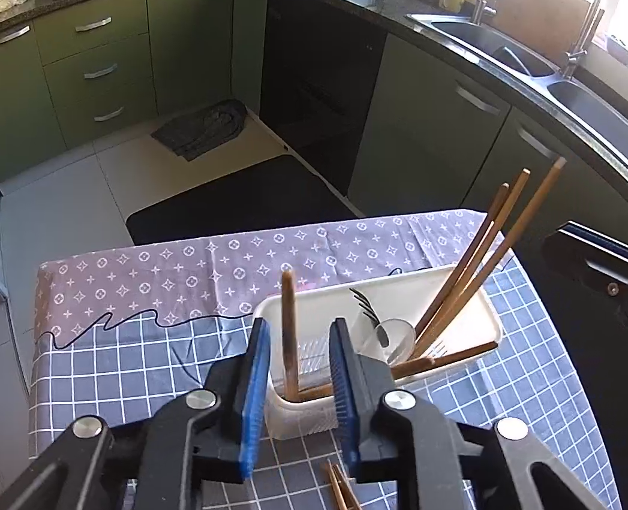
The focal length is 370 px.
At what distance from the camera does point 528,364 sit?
367 mm

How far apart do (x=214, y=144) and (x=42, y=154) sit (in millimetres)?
824

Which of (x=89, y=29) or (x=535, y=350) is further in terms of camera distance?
(x=89, y=29)

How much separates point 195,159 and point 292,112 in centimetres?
48.4

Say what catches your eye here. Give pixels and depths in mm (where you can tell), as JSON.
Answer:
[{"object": "dark chopstick", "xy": [289, 333]}, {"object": "white basket", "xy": [487, 321], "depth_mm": 214}, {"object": "black fork", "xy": [367, 306], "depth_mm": 218}]

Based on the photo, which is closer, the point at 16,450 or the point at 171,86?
the point at 16,450

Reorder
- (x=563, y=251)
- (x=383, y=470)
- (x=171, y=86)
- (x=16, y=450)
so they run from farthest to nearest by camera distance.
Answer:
(x=171, y=86) → (x=16, y=450) → (x=563, y=251) → (x=383, y=470)

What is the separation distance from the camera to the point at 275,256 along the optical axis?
411 millimetres

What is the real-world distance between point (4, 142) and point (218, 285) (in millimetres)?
1484

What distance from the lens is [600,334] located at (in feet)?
2.308

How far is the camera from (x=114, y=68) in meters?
1.235

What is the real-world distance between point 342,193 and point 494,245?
962mm

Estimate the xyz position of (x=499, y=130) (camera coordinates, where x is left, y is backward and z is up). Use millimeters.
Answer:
(-436, -747, 283)

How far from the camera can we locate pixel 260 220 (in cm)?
136.4

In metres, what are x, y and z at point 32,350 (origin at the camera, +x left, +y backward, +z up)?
(0.919, -0.923, -0.326)

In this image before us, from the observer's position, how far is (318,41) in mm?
1080

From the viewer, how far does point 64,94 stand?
116.0 centimetres

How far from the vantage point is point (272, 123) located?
1580 mm
